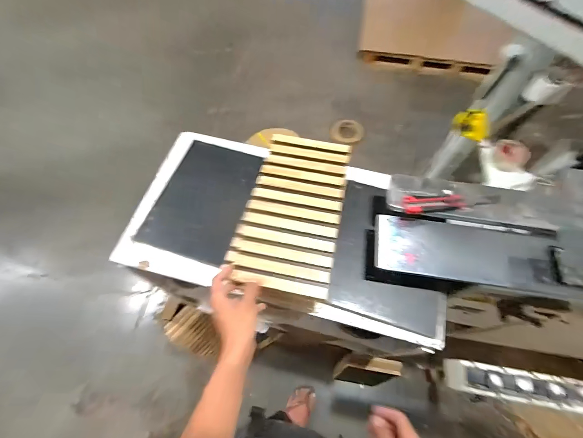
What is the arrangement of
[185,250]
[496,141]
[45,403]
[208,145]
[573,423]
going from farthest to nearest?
[45,403], [573,423], [496,141], [208,145], [185,250]

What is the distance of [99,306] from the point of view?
1.45m

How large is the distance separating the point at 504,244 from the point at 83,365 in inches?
70.48

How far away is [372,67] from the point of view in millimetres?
2285

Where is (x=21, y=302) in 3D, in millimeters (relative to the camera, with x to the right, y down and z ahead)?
(-1231, 381, 1321)

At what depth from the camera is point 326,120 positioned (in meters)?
2.49

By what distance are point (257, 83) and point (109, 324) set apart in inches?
80.11

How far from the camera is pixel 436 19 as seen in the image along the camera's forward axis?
190.9cm

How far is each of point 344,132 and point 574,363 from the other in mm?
1704

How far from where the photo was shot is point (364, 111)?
237.2cm

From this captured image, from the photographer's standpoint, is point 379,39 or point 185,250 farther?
point 379,39

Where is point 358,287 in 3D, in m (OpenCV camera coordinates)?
(0.167, 0.171, 0.727)

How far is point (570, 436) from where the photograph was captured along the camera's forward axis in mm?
1168

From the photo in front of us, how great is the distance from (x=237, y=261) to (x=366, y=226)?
0.35m

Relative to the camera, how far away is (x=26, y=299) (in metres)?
1.33

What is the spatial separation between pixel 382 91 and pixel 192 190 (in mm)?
2039

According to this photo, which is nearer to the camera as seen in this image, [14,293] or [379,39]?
[14,293]

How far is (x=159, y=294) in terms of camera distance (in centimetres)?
150.9

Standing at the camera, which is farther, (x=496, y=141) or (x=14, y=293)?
(x=14, y=293)

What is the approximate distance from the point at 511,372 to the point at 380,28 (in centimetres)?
236.9

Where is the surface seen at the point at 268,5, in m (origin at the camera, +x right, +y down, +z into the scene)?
(-0.175, -1.644, 2.233)

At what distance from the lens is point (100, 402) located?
4.595 ft

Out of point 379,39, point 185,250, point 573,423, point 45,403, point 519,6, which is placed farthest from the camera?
point 379,39
